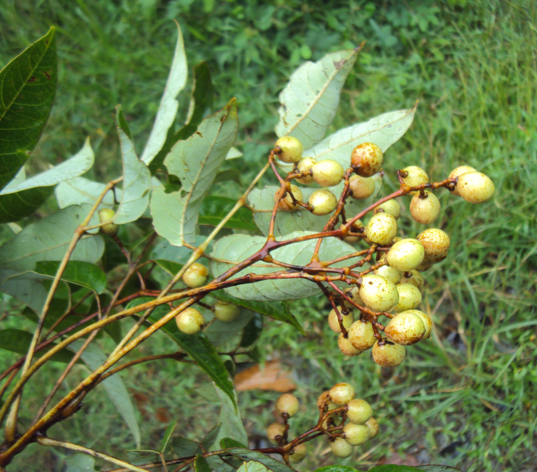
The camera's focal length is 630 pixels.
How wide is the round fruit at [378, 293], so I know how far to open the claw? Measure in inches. Best guess: 0.4 inches.
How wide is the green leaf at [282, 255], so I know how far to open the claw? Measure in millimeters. The green leaf at [282, 255]: about 22 millimeters.
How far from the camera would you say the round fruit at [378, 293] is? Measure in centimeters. I'd say 21.0 centimeters.
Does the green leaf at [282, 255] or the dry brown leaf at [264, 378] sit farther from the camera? The dry brown leaf lies farther out.
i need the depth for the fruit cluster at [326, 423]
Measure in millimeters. It's 273 millimeters away.
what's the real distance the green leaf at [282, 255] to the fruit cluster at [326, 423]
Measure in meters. Estimated: 0.086 meters.
